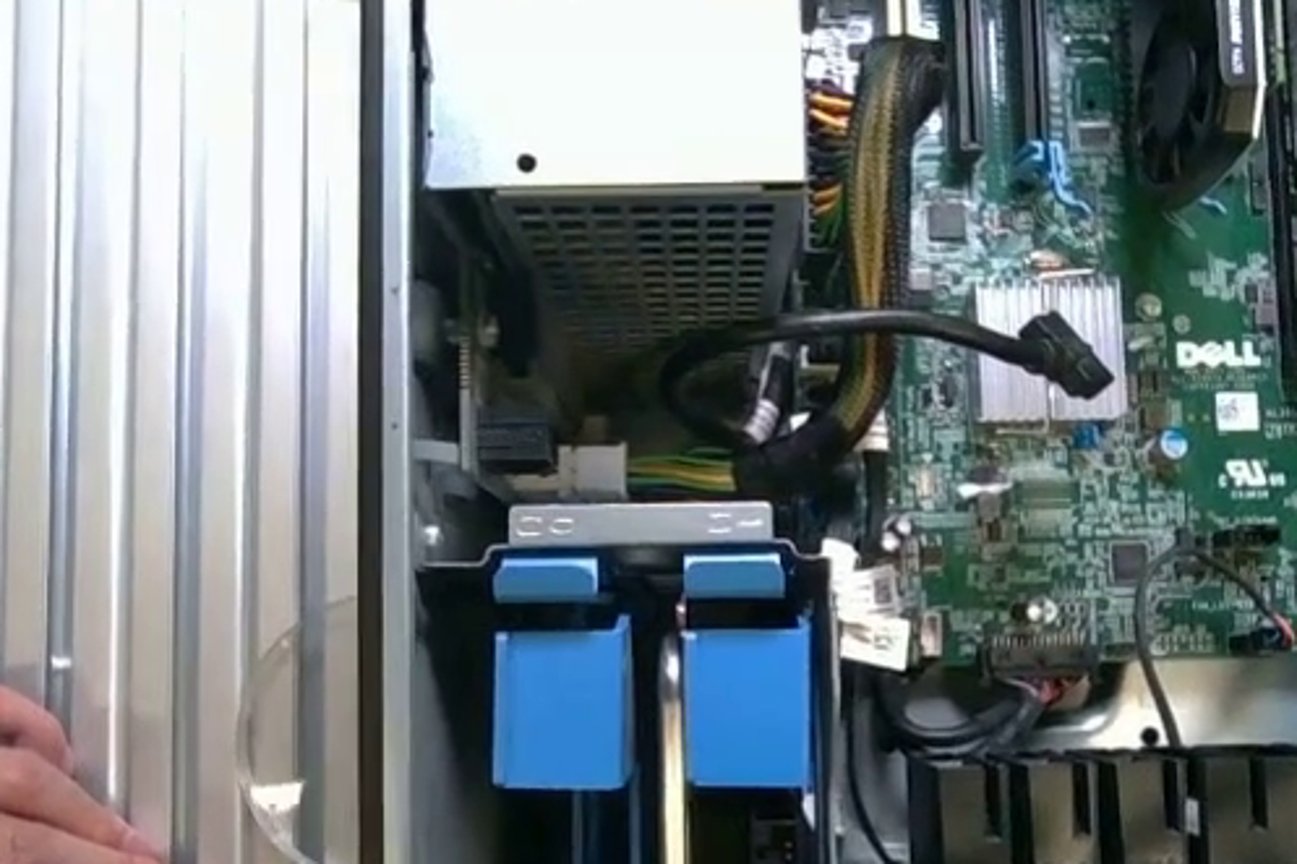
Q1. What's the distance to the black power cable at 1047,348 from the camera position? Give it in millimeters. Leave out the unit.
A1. 245

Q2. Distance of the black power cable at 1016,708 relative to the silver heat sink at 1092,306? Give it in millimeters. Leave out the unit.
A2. 122

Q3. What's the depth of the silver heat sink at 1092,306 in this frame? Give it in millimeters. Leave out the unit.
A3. 306

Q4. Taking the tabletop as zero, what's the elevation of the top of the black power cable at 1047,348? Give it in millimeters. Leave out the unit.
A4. 90

